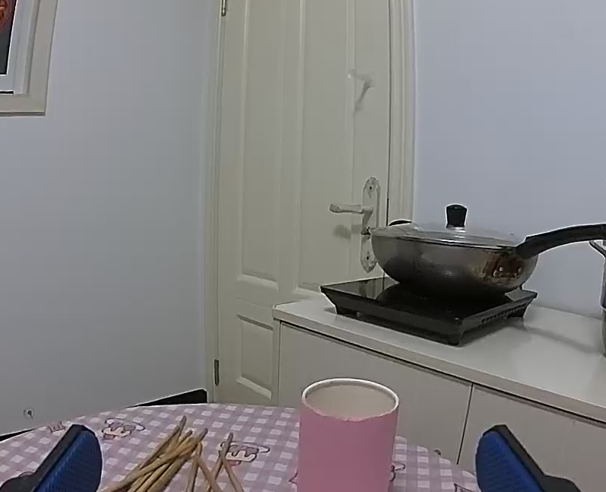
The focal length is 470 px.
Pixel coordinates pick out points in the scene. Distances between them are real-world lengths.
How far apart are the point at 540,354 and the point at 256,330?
1.230 m

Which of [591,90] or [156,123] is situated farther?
[156,123]

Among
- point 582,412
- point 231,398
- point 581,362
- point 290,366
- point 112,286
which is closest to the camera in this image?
point 582,412

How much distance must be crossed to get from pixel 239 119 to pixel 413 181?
2.613ft

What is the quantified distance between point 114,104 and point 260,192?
657 millimetres

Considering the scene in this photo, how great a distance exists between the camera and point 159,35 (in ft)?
5.544

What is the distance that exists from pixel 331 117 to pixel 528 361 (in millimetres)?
992

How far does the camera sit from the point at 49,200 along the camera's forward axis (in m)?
1.491

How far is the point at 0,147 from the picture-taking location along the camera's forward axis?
135.8 cm

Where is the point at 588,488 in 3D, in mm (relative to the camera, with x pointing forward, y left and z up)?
(421, -341, -272)

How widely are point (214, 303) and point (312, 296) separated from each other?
58.0 cm

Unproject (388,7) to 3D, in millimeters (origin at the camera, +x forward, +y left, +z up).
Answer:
(1195, -244, 680)

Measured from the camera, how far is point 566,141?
0.888m

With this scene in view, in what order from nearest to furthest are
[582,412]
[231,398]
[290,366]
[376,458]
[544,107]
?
[376,458] < [582,412] < [290,366] < [544,107] < [231,398]

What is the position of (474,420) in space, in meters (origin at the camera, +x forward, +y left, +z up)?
(0.550, -0.225, -0.220)

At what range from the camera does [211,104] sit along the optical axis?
1.841 metres

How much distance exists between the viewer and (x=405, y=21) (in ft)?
3.789

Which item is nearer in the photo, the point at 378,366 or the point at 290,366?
the point at 378,366

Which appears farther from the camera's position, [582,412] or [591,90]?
[591,90]

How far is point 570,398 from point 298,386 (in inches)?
18.64

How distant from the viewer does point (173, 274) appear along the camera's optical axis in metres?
1.845

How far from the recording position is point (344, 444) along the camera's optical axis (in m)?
0.332

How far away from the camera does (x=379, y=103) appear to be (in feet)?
4.093
